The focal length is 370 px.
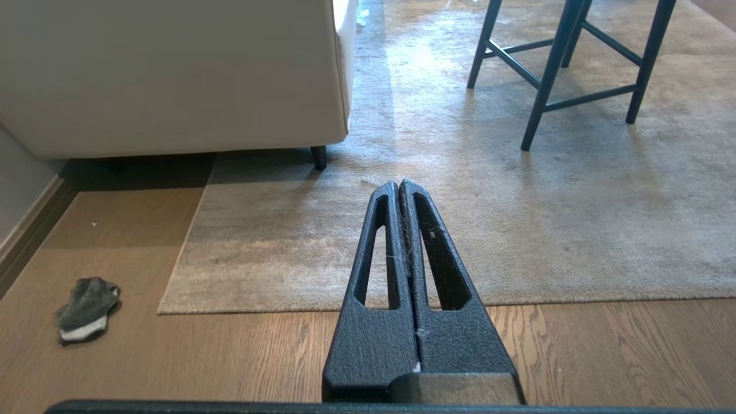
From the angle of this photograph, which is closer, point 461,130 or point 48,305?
point 48,305

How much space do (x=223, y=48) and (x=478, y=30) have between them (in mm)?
1238

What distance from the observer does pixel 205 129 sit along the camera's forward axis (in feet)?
3.019

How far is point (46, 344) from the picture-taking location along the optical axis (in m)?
0.817

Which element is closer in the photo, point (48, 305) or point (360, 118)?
point (48, 305)

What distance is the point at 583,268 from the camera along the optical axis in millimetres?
851

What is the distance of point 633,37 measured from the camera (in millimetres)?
1520

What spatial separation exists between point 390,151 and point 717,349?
0.880 metres

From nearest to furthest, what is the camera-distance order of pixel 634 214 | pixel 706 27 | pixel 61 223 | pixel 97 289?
pixel 97 289
pixel 634 214
pixel 61 223
pixel 706 27

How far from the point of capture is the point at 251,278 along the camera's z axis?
2.890ft

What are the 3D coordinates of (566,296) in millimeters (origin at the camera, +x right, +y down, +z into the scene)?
(432, 187, 809)

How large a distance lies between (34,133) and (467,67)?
136.7 cm

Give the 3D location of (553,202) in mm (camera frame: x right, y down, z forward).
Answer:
(489, -23, 980)

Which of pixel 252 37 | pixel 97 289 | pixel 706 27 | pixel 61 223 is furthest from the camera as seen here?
pixel 706 27

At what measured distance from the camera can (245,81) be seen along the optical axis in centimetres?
82.4

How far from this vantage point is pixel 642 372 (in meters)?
0.712

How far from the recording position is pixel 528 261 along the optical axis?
0.868 m

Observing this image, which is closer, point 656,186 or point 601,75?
point 656,186

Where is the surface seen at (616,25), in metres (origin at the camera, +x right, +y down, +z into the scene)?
(1.075, -0.804, 1.594)

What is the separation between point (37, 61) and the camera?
783 mm

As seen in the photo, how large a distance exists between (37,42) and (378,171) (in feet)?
2.664

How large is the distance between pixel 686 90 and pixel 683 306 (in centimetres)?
87.8

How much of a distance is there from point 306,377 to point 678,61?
5.550ft
